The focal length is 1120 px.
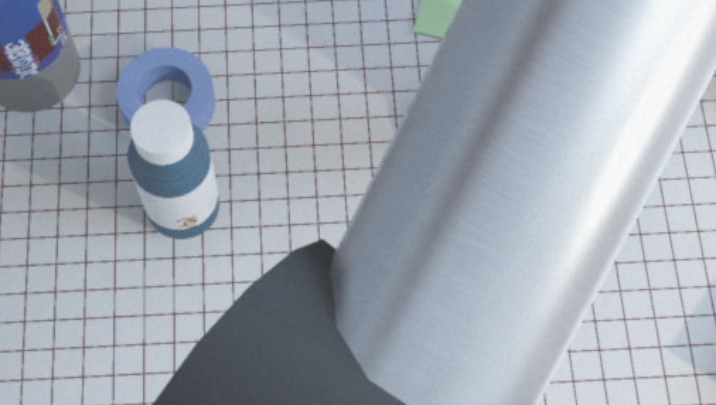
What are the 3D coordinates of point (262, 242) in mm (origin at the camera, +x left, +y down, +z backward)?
(55, 23, -640)

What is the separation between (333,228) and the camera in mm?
645

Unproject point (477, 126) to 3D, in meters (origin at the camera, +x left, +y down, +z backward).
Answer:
(-0.028, -0.018, -0.264)

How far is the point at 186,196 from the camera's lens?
0.587 meters

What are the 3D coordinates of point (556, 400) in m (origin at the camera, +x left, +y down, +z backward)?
(-0.107, 0.107, -0.610)

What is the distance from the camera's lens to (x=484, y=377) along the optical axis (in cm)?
26.5

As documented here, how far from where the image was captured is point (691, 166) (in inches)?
26.29

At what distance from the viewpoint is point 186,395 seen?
0.265 metres

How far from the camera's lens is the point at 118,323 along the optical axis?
0.618 m

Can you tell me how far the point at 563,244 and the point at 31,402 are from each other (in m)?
0.415

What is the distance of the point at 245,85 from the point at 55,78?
112 millimetres

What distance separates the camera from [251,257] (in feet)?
2.087

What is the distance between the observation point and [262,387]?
26.2 cm

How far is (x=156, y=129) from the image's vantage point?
1.822 ft
